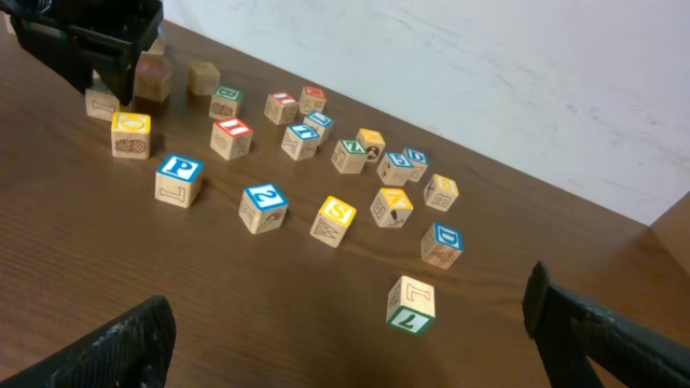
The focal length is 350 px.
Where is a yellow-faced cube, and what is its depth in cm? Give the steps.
Pixel: (336, 213)
Edge pixels: (322, 240), (343, 201)
Apparent size = sqrt((343 - 322)**2 + (240 - 201)**2) = 44 px
True size ~ 4.1 cm
Distance from the camera = focal length * true size / apparent size = 350 * 4.1 / 44 = 32.6 cm
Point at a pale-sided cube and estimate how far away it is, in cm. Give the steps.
Pixel: (411, 308)
Edge pixels: (402, 329), (421, 281)
Apparent size = sqrt((421 - 402)**2 + (329 - 281)**2) = 52 px
True size ~ 4.1 cm
Distance from the camera = focal length * true size / apparent size = 350 * 4.1 / 52 = 27.6 cm
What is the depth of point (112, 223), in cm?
26.7
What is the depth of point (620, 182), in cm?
60.1
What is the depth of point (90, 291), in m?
0.225
